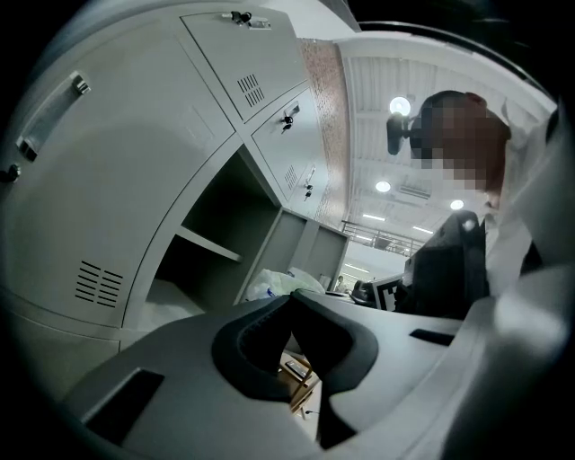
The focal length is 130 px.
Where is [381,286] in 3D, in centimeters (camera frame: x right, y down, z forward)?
(13.7, 8.6, 17.1)

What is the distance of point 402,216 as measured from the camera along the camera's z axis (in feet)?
15.742

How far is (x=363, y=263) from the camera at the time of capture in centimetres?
444.2

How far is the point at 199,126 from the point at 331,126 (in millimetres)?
2465

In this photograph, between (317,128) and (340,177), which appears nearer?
(317,128)

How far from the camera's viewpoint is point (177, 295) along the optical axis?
338 mm

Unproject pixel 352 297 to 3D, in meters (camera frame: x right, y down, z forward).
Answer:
(0.111, 0.121, 0.210)

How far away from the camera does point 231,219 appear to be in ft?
1.704

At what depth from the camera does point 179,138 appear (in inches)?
5.86

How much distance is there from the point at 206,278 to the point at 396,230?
21.773 feet

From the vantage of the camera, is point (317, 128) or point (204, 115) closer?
point (204, 115)

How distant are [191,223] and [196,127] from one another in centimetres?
50.0

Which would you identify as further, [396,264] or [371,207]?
[371,207]

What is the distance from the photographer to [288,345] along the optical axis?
335 mm

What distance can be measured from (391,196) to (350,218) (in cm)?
200.6

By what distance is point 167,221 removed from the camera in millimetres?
171

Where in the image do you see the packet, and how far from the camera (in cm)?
(283, 283), 23.4 cm

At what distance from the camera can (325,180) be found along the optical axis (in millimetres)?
836
